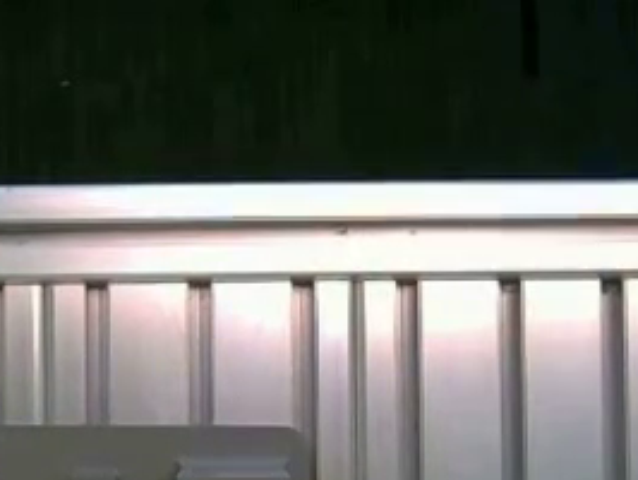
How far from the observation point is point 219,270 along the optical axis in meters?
0.36

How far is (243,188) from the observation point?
14.52 inches

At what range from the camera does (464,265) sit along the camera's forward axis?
37.4 centimetres

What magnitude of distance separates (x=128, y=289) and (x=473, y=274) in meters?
0.13

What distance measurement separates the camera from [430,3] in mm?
1228

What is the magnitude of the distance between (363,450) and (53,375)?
0.398 ft

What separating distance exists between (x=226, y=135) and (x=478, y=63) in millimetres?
322

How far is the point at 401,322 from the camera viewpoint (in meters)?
0.37

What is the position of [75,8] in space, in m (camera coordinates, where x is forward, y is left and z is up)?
(1.191, 0.302, 0.285)

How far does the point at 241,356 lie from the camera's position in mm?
360

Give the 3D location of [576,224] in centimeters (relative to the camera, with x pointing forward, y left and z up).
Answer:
(38.0, -9.9, 0.5)

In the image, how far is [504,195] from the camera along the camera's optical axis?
377mm

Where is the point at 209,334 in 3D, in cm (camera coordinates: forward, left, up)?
(36.1, 4.2, -3.6)

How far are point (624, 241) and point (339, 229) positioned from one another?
110 mm

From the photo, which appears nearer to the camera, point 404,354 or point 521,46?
point 404,354

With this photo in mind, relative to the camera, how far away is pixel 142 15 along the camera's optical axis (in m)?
1.20

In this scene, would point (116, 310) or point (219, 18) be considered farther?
point (219, 18)

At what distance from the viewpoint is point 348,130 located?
3.930ft

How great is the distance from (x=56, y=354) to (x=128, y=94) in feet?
2.85

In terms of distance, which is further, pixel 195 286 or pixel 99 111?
pixel 99 111
